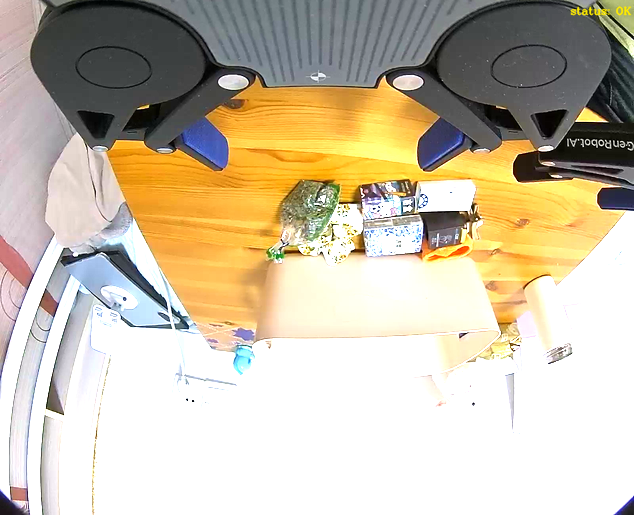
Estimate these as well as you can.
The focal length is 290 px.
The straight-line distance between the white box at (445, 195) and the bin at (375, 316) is 5.5in.
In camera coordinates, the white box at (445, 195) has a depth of 10.5in.
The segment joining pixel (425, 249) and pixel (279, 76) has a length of 11.8in.
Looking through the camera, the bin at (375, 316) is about 11.3in away.
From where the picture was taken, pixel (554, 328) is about 13.9in away.
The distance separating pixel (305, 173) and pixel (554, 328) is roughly 18.3in.
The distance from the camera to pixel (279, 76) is 2.2in.
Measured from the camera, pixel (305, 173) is 10.6in away.
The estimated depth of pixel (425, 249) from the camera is 12.6in.
